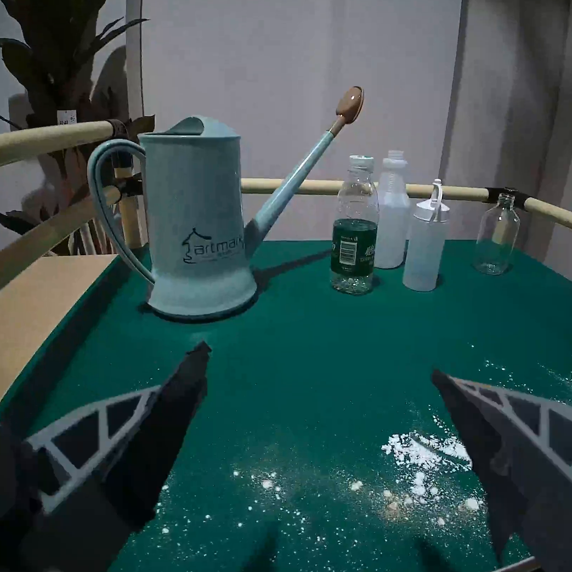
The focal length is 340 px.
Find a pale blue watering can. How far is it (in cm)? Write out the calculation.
Pixel: (200, 243)
Opposite edges: (223, 124), (254, 295)
Apparent size = sqrt((254 - 223)^2 + (295 - 124)^2) = 174 px
Real size ≈ 20.6 cm
Distance from the camera = focal length * real size / apparent size = 340 * 20.6 / 174 = 40.3 cm
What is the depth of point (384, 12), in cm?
121.0
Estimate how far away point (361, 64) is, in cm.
128.2
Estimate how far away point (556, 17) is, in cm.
150.2
